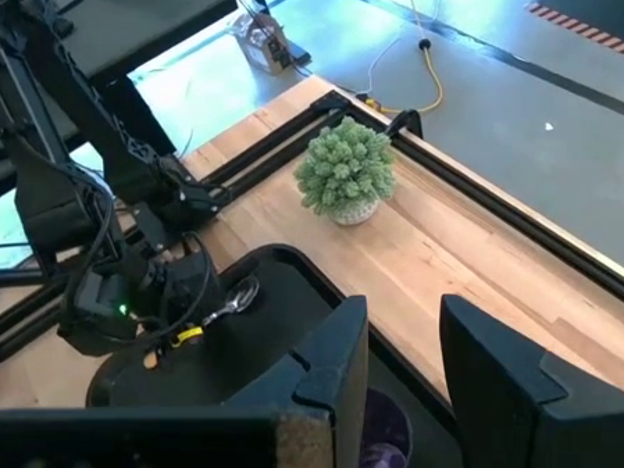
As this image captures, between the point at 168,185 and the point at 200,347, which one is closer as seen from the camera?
the point at 200,347

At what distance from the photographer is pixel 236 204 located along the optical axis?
0.818 m

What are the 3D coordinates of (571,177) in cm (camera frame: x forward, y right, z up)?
(163.6, 100.5, 22.2)

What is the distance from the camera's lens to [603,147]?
1.674m

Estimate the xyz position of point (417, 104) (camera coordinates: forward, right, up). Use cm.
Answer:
(212.7, 51.1, 62.2)

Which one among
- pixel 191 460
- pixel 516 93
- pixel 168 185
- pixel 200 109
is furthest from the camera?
pixel 200 109

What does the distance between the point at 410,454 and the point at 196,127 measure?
88.85 inches

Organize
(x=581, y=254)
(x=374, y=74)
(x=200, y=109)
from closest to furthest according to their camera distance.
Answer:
(x=581, y=254), (x=374, y=74), (x=200, y=109)

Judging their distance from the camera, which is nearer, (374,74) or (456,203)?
(456,203)

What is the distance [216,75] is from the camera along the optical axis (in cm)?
275.1

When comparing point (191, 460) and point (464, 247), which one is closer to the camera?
point (191, 460)

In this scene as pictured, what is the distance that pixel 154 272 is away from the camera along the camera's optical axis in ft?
1.864

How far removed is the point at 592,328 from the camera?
0.516m

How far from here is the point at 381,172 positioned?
2.098ft

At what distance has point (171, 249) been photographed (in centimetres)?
79.2

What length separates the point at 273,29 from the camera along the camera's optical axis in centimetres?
251.0

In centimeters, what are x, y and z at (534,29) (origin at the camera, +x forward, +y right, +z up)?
(222.4, 115.8, 106.9)

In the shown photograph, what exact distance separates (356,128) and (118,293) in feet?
1.230

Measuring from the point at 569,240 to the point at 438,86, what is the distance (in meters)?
1.767

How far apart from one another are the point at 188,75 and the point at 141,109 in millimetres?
1903

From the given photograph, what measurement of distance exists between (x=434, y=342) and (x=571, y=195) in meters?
1.342

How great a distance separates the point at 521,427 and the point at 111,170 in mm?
693

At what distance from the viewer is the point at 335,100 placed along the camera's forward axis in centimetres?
88.6
